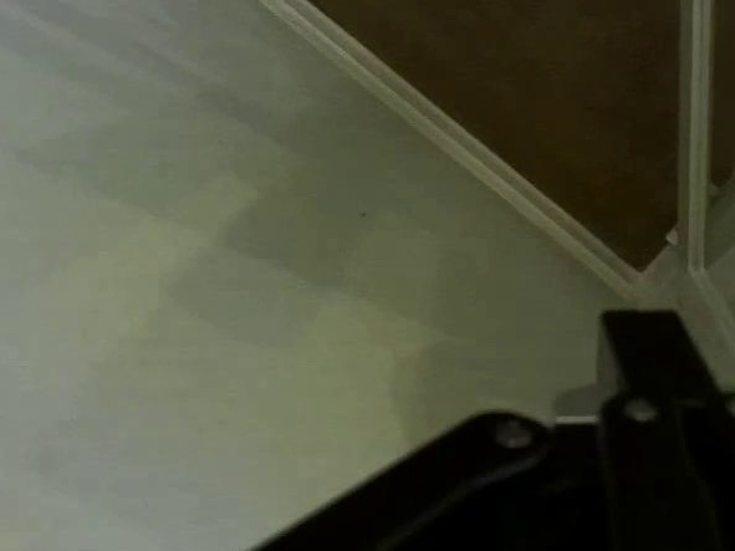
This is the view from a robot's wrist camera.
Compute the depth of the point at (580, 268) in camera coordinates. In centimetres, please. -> 106.3 cm or so.
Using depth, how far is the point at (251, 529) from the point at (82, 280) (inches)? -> 5.3 in or so.
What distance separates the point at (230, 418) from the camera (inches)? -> It's roughly 15.8 in from the lens.
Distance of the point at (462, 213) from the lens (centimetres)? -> The point at (462, 213) sits about 91.4 cm away.
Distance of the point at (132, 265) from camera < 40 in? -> yes
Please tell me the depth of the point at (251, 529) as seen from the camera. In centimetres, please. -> The depth is 35.5 cm.
